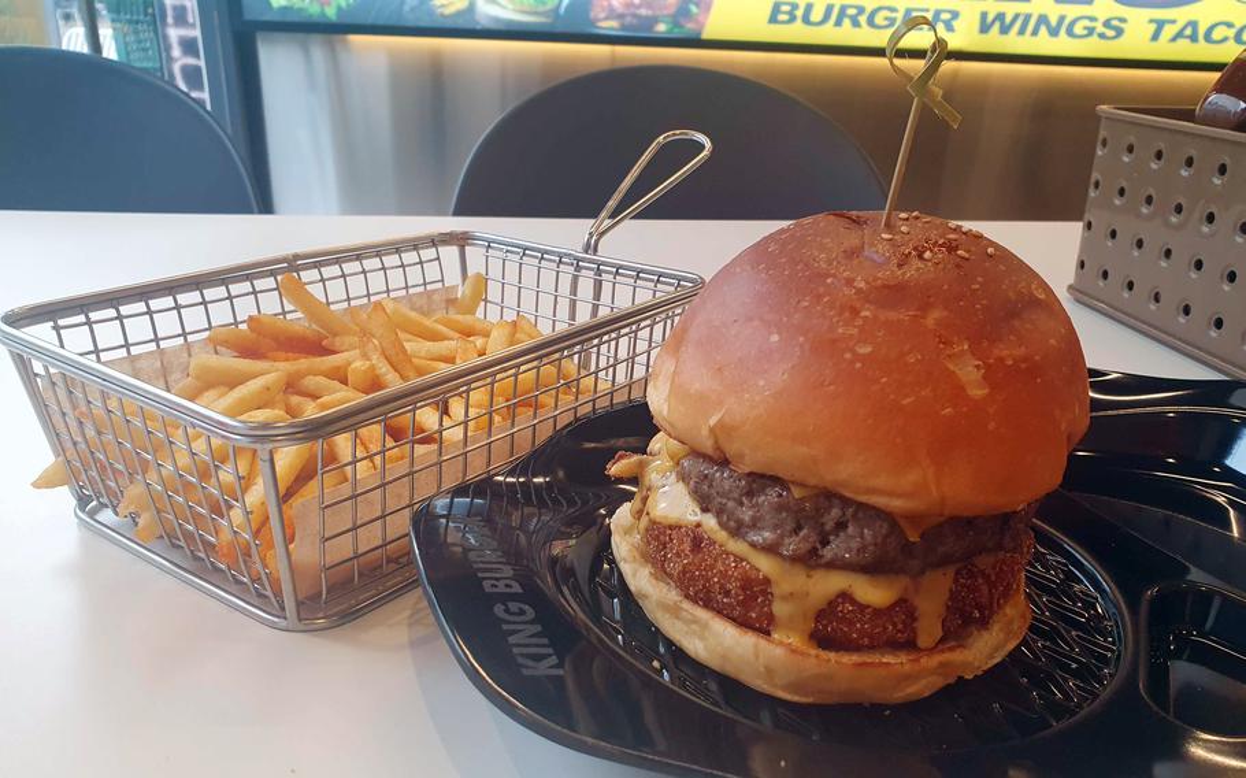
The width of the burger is 11 cm.
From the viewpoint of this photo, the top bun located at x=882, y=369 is 30 cm away.
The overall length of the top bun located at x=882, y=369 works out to 11 cm.
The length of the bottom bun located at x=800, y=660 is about 9 cm.
